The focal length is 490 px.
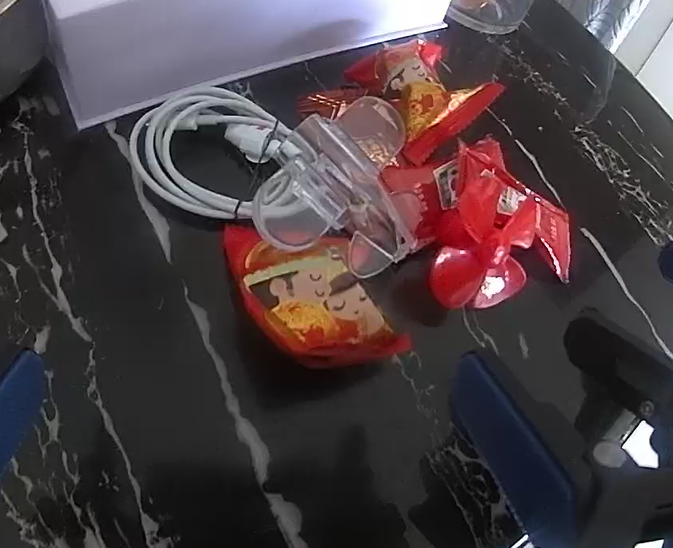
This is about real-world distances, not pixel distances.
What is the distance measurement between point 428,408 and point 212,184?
11.9cm

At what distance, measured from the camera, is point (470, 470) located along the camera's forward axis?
16.2cm

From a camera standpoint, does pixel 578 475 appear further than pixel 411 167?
No

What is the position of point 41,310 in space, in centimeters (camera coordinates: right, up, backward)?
(-10.3, -1.6, -15.1)

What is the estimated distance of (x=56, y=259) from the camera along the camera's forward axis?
160mm

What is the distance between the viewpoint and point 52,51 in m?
0.181

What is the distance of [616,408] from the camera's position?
0.609 feet

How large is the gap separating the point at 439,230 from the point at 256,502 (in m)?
0.116

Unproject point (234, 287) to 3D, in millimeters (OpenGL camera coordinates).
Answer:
(-36, -5, -173)

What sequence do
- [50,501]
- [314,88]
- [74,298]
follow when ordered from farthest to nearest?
[314,88]
[74,298]
[50,501]

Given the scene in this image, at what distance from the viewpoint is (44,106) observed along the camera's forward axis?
0.187 meters

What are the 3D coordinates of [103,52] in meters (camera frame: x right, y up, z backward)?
(-0.089, 0.085, -0.161)

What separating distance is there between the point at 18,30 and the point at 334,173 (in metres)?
0.143

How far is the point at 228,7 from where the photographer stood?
177mm

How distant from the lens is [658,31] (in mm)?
1205

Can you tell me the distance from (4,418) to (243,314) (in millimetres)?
96

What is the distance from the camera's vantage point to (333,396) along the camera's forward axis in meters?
0.164

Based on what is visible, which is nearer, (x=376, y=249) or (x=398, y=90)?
(x=376, y=249)

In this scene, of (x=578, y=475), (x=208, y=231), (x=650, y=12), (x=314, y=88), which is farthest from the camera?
(x=650, y=12)

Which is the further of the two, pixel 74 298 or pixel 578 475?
pixel 74 298

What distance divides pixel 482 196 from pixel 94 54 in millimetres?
156

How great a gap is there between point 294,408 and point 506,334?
8.9cm

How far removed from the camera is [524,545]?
0.504 feet
